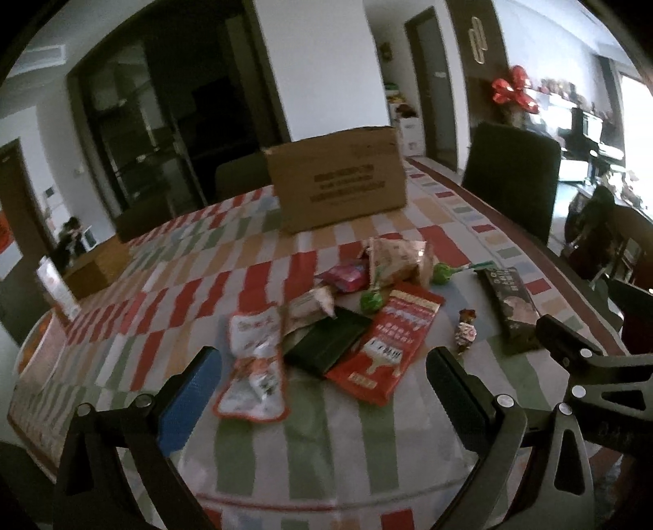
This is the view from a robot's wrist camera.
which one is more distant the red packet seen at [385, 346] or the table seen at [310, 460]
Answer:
The red packet.
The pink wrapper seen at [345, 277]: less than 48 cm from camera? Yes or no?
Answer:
Yes.
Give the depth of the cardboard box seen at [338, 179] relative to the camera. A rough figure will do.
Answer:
40 cm.
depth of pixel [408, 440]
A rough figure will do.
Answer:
16 cm.
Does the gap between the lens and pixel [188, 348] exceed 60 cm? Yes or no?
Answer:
No.
